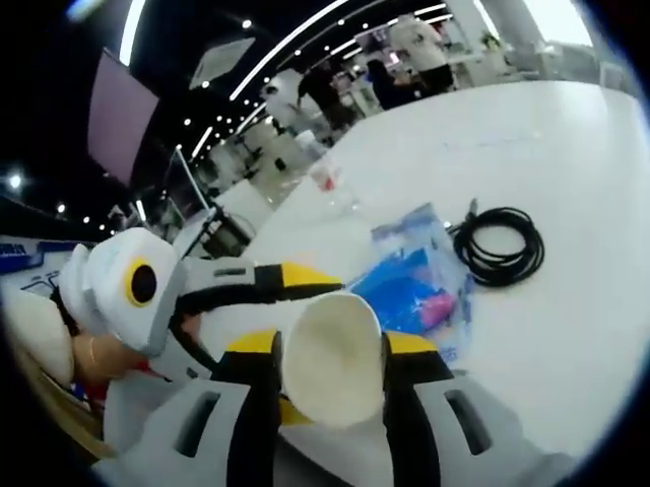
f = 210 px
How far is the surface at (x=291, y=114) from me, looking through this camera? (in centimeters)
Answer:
295.3 cm
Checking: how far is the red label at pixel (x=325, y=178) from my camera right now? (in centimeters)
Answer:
36.9 cm
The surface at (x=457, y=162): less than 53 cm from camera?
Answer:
Yes
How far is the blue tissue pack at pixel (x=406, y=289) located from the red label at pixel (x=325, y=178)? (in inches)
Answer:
9.9 in
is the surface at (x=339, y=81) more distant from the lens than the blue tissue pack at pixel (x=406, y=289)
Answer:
Yes
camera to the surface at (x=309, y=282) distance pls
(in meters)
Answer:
0.148 m
